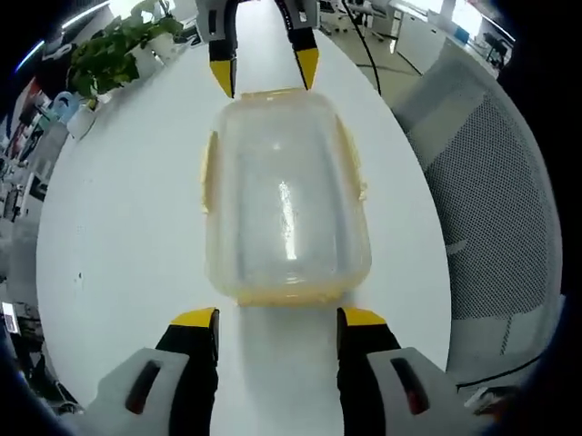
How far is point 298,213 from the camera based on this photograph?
0.662 feet

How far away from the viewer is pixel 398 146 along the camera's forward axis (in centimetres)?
22.1

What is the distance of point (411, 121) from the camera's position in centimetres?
22.2

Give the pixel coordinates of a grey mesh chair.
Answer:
(491,199)

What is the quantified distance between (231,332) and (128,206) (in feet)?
0.78

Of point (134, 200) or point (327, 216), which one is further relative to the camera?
point (134, 200)

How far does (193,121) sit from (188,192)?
133 mm

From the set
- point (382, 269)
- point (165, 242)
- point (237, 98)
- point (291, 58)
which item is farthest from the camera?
point (291, 58)

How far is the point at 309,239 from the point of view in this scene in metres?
0.19

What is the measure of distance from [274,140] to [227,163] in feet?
0.21

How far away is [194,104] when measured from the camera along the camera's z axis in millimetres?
270

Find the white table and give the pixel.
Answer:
[118,209]

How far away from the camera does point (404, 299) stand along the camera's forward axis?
16.8cm

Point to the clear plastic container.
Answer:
(287, 196)

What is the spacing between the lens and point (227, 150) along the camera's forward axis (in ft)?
0.76

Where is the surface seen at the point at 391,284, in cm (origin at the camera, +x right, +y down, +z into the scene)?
(11.1, 6.8, 17.5)

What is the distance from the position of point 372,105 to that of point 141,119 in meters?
0.45

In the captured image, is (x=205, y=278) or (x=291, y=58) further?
(x=291, y=58)

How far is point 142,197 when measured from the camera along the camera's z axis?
225 millimetres

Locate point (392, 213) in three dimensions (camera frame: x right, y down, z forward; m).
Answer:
(0.120, -0.007, 0.196)
